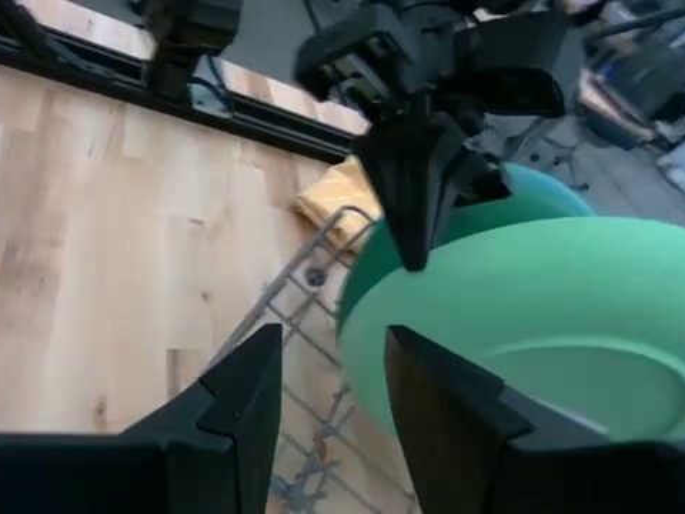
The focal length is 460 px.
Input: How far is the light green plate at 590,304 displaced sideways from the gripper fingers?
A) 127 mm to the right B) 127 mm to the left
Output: A)
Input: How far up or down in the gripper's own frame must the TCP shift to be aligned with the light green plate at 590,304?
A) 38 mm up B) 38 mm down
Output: B)
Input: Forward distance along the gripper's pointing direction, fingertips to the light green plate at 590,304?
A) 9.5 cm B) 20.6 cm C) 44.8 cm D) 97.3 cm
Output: A)
